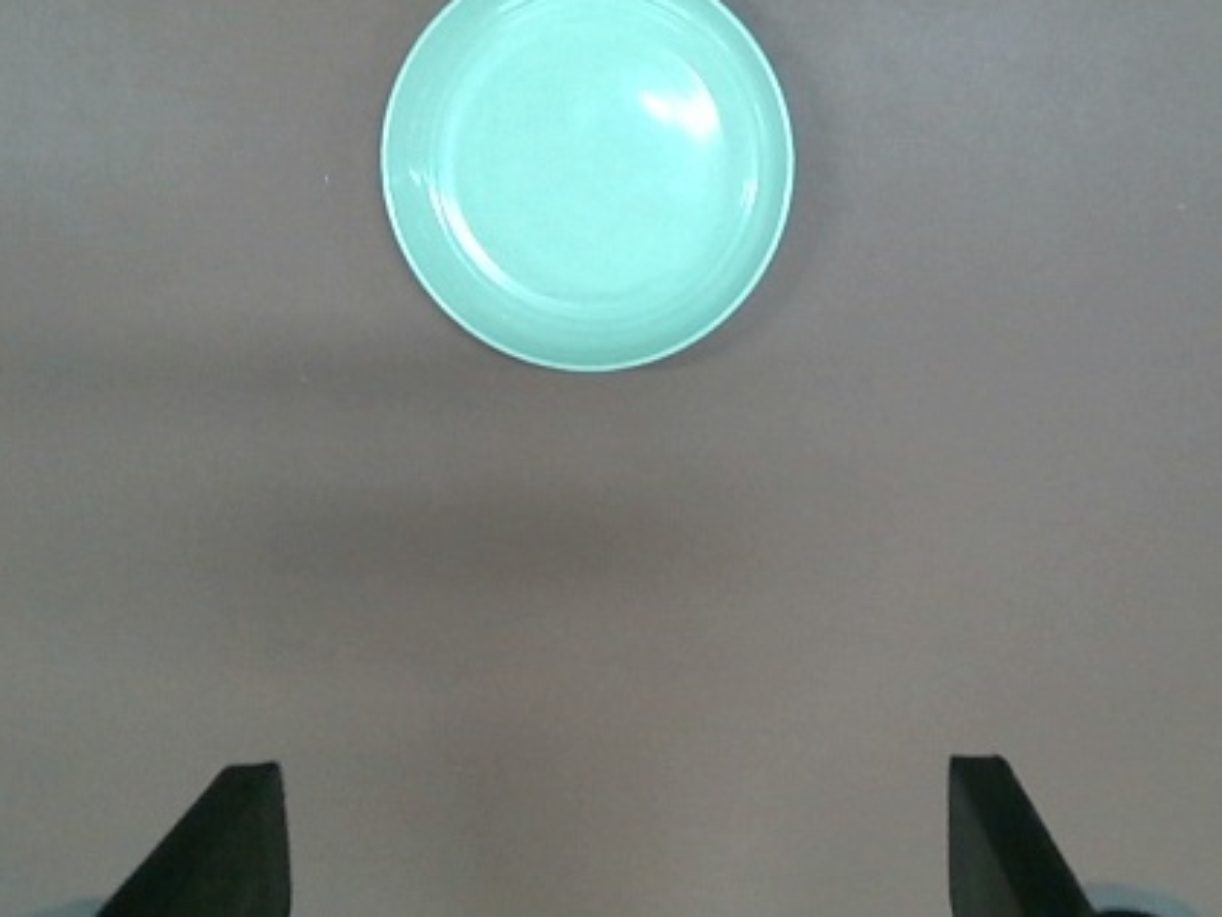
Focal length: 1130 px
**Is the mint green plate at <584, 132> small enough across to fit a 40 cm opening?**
yes

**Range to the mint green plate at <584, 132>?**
Roughly 0.553 m.

